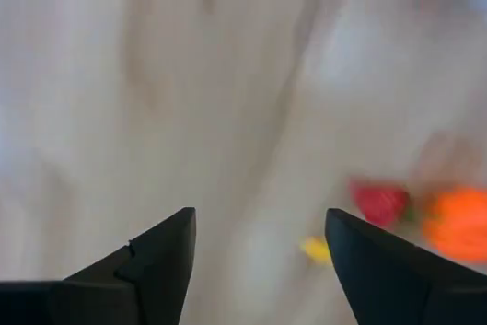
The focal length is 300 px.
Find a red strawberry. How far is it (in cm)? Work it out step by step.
Position in the image: (380, 198)
Endpoints: (355, 202), (405, 207)
Apparent size = √((405 − 355)² + (207 − 202)²) = 50 px
Physical size ≈ 3.3 cm
Depth = focal length × physical size ÷ apparent size = 300 × 3.3 ÷ 50 = 19.8 cm
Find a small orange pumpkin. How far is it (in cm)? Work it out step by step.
Position in the image: (472, 224)
Endpoints: (472, 188), (472, 261)
Apparent size = 261 − 188 = 73 px
Physical size ≈ 4.8 cm
Depth = focal length × physical size ÷ apparent size = 300 × 4.8 ÷ 73 = 19.7 cm
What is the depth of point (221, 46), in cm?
20.1
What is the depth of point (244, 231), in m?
0.242
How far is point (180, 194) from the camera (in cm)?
24.0
